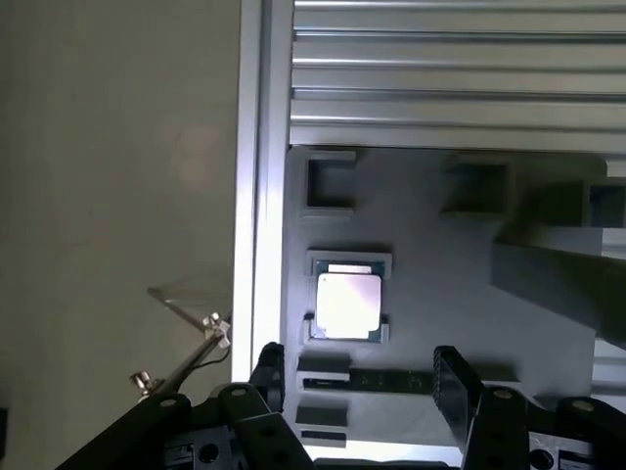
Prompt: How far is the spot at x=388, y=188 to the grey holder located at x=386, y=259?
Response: Approx. 5 centimeters

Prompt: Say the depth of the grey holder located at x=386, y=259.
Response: Approx. 25 centimeters

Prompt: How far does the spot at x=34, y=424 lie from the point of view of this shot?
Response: Approx. 120 centimeters

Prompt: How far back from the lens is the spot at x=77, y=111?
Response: Approx. 115 centimeters

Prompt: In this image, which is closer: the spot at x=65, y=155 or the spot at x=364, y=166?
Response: The spot at x=364, y=166

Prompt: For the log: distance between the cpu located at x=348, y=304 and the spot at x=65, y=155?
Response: Approx. 123 centimeters

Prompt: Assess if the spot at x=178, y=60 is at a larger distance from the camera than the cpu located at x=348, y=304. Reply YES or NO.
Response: YES

